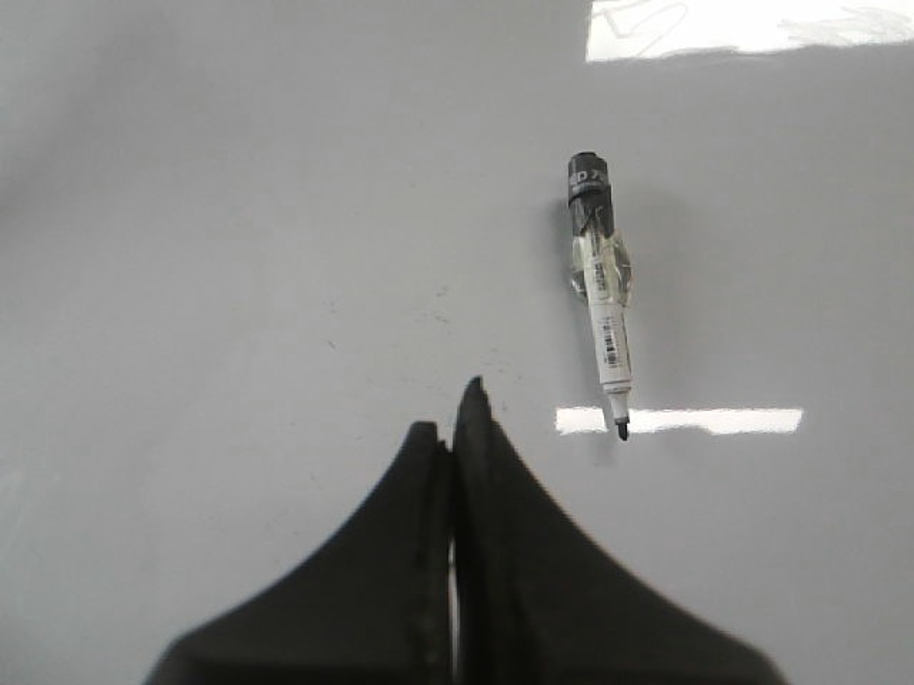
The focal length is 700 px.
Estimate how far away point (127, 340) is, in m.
0.362
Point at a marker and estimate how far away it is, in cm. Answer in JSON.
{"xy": [601, 267], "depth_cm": 32.9}
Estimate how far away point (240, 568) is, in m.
0.335
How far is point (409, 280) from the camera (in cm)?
36.0
